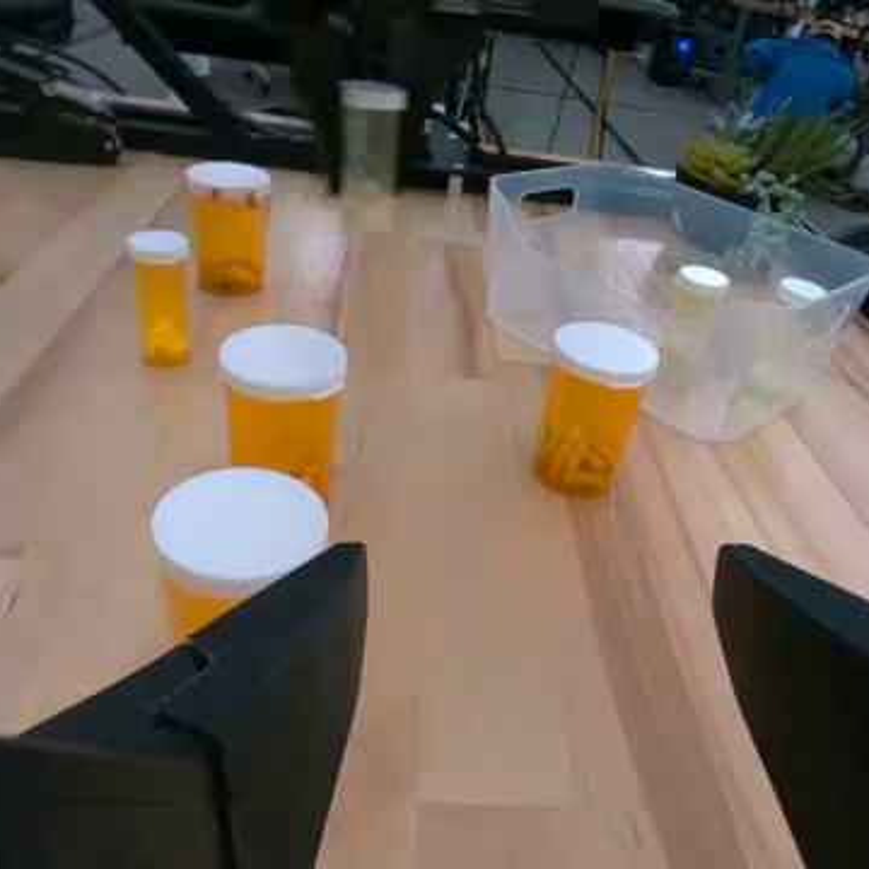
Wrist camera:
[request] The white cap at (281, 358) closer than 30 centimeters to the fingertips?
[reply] yep
